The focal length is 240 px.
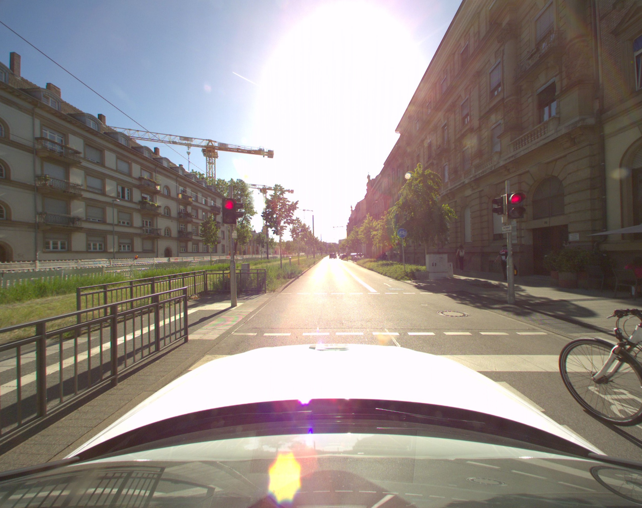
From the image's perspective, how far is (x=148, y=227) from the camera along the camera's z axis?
32.3 meters

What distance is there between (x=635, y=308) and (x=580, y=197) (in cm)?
1131

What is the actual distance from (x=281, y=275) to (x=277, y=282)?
8.46 feet

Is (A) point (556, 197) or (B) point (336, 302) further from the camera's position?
(A) point (556, 197)

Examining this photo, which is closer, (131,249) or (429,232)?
(429,232)

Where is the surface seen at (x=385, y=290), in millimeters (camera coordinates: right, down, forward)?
(2528, 1579, 10112)

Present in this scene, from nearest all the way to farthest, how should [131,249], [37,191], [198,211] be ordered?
[37,191] → [131,249] → [198,211]

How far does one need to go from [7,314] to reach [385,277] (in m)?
15.7

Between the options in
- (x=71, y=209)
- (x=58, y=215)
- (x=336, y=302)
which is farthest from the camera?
(x=71, y=209)

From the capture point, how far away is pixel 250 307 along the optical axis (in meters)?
6.87

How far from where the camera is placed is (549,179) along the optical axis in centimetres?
1167

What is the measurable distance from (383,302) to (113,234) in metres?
33.2

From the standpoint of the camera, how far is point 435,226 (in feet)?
47.5

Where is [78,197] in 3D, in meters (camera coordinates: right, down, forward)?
(-24.09, -5.33, 23.38)

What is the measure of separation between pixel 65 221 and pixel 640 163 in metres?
38.6

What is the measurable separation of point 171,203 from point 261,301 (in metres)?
38.7

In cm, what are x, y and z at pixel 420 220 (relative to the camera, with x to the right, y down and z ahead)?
(577, -189, 1454)

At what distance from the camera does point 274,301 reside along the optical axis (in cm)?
779

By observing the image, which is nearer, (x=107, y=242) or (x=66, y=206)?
(x=66, y=206)

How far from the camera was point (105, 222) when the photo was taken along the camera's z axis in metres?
26.9

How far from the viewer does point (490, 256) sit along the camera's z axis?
1584 cm

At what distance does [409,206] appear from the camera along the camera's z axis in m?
16.1

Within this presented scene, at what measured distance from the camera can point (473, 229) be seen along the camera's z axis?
1766 cm
